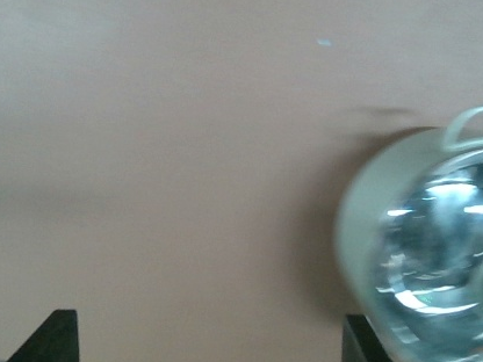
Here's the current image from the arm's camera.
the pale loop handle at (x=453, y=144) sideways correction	216 millimetres to the right
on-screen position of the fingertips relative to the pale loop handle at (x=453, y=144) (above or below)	below
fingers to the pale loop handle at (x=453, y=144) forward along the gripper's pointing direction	273 millimetres
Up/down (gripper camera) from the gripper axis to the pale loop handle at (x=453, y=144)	up
